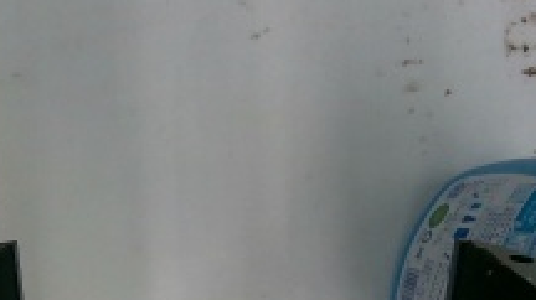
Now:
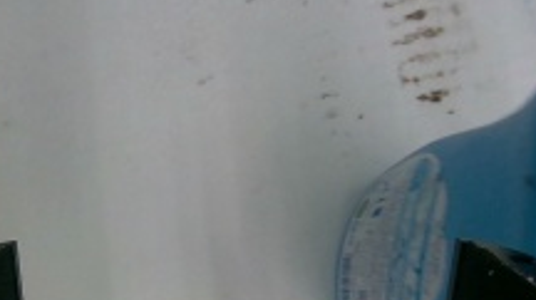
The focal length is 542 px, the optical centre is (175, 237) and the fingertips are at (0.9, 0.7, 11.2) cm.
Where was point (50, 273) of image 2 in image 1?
[65, 258]
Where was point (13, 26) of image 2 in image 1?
out of view
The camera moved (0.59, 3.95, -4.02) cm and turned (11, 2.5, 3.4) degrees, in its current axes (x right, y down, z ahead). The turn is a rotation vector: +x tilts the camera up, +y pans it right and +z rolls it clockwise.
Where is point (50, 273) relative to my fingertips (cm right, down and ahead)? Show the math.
In image 1: (65, 258)
Lens distortion: small
Corrected for the turn = (65, 258) rotated by (-11, -2.5, -3.4) degrees = (41, 373)
Shift in y = 373 − 273 = 100 px
Pixels from centre = 373 − 237 = 136 px
Depth = (focal length × move down − pixels from centre × move ahead) ÷ shift = (542 × 3.95 − 136 × (-4.02)) ÷ 100 = (2140.9 − (-546.72)) ÷ 100 = 2687.62 ÷ 100 = 26.9 cm
Right of the camera = (x − centre x) × depth ÷ focal length = (50 − 175) × 26.9 ÷ 542 = -6.2 cm
Down from the camera = (y − centre y) × depth ÷ focal length = (273 − 237) × 26.9 ÷ 542 = 1.8 cm
Offset = (right, down, depth) − fingertips = (-6.2, 1.8, 26.9) − (0.9, 0.7, 11.2) = (-7.1, 1.1, 15.7) cm
If I closed now, would that point be between the fingertips? no
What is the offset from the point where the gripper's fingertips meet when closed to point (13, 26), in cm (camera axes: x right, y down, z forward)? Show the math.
In image 1: out of view, so can't triangulate
Depth by eye ≈ 29.0 cm
Right of the camera = (x − centre x) × depth ÷ focal length = (13 − 175) × 29.0 ÷ 542 = -8.7 cm
Down from the camera = (y − centre y) × depth ÷ focal length = (26 − 237) × 29.0 ÷ 542 = -11.3 cm
Offset = (right, down, depth) − fingertips = (-8.7, -11.3, 29.0) − (0.9, 0.7, 11.2) = (-9.6, -12.0, 17.8) cm
If I closed now, would that point be between the fingertips? no
